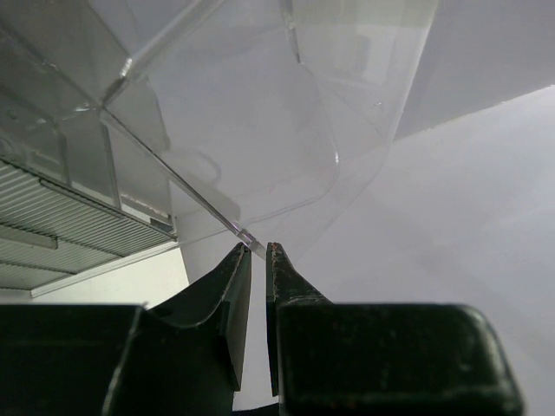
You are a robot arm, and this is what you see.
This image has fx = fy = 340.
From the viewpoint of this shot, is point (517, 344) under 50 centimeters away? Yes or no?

No.

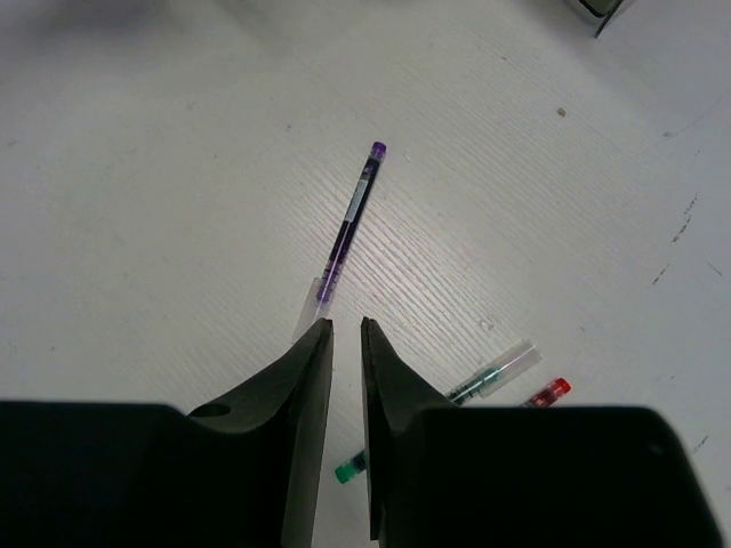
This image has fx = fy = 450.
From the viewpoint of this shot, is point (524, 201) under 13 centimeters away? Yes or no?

No.

